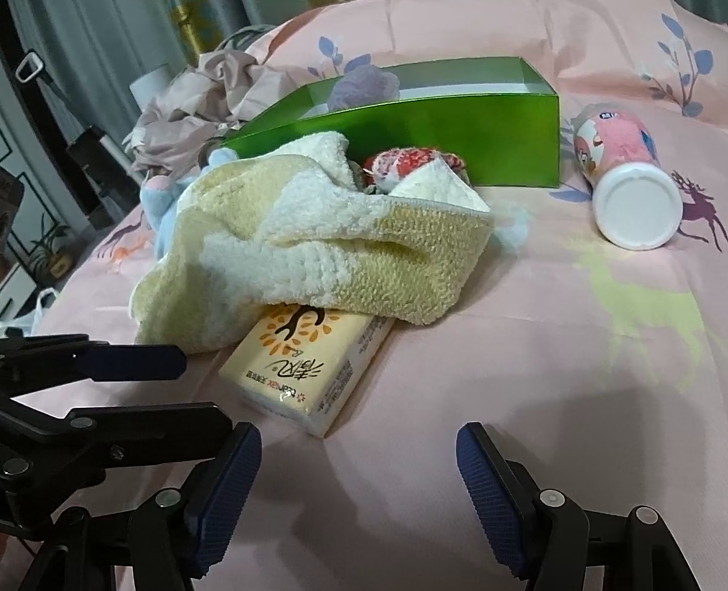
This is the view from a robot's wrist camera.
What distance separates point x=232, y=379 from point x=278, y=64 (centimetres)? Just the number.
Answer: 61.6
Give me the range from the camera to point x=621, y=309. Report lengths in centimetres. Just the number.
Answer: 13.4
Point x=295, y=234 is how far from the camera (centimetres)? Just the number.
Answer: 14.3
